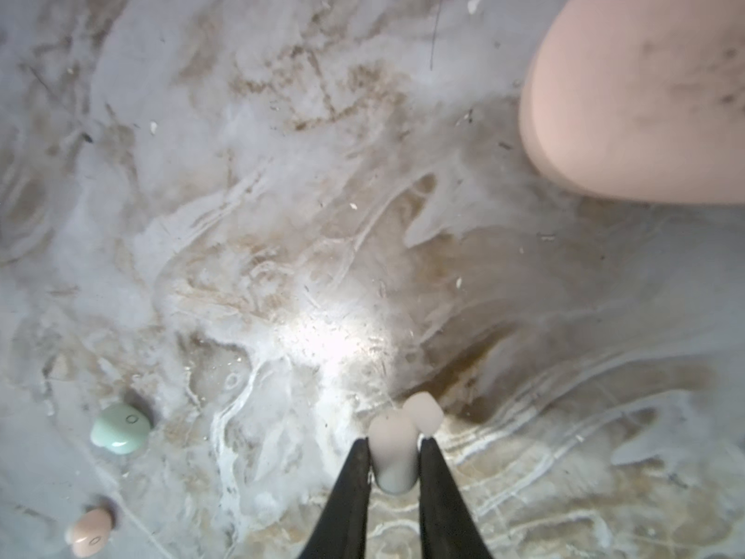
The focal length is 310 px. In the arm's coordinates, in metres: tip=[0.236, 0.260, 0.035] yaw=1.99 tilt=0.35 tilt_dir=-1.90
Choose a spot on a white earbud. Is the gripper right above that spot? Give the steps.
White earbud: at (393, 462)
Where the gripper would land: (392, 455)
Error right in the image ≈ 0.002 m
Error up in the image ≈ 0.005 m (as if seen from straight overhead; perspective puts the point's pixel below the landing spot)
Image right, in the arm's axes = (cos(yaw), sin(yaw)) = (cos(1.99), sin(1.99)) = (-0.407, 0.913)
Image up, in the arm's axes = (-sin(yaw), cos(yaw)) = (-0.913, -0.407)
Move = error right × image right + error up × image up = 0.002 × (-0.407, 0.913) + 0.005 × (-0.913, -0.407) = (-0.005, 0.000) m
Goal = tip + move = (0.236, 0.260) + (-0.005, 0.000) = (0.231, 0.260) m
Distance to move = √((-0.005)² + 0.000²) = 0.005 m
Lined up (within 0.02 m)? 0.005 < 0.02, so yes
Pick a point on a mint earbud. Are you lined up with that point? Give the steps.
Mint earbud: at (119, 429)
Where the gripper would land: (392, 455)
Error right in the image ≈ -0.122 m
Error up in the image ≈ -0.018 m (as if seen from straight overhead; perspective puts the point's pixel above the landing spot)
Image right, in the arm's axes = (cos(yaw), sin(yaw)) = (cos(1.99), sin(1.99)) = (-0.407, 0.913)
Image up, in the arm's axes = (-sin(yaw), cos(yaw)) = (-0.913, -0.407)
Move = error right × image right + error up × image up = -0.122 × (-0.407, 0.913) + (-0.018) × (-0.913, -0.407) = (0.066, -0.104) m
Goal = tip + move = (0.236, 0.260) + (0.066, -0.104) = (0.302, 0.156) m
Distance to move = √(0.066² + (-0.104)²) = 0.123 m
Lined up (within 0.02 m)? 0.123 ≥ 0.02, so no
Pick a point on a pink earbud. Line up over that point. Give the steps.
Pink earbud: at (90, 530)
Where the gripper would land: (392, 455)
Error right in the image ≈ -0.159 m
Error up in the image ≈ -0.081 m
Image right, in the arm's axes = (cos(yaw), sin(yaw)) = (cos(1.99), sin(1.99)) = (-0.407, 0.913)
Image up, in the arm's axes = (-sin(yaw), cos(yaw)) = (-0.913, -0.407)
Move = error right × image right + error up × image up = -0.159 × (-0.407, 0.913) + (-0.081) × (-0.913, -0.407) = (0.139, -0.112) m
Goal = tip + move = (0.236, 0.260) + (0.139, -0.112) = (0.375, 0.148) m
Distance to move = √(0.139² + (-0.112)²) = 0.179 m
Lined up to begin with (within 0.02 m)? 0.179 ≥ 0.02, so no
